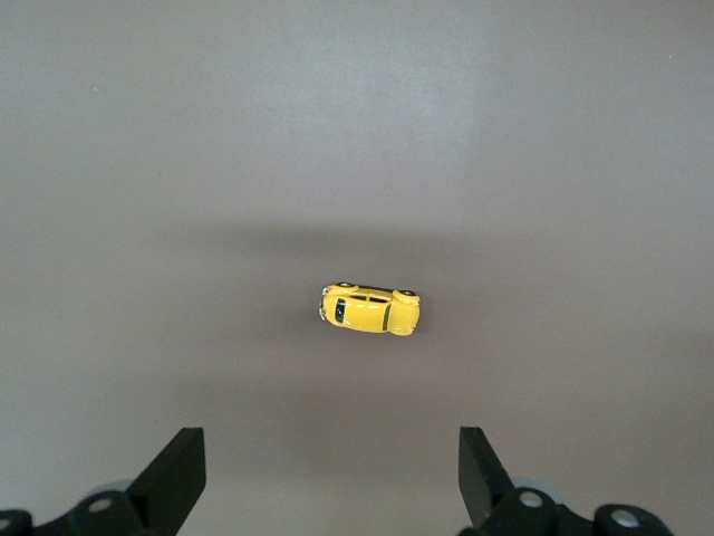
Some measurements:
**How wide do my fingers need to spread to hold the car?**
1.9 inches

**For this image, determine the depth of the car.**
17.9 inches

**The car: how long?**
4.4 inches

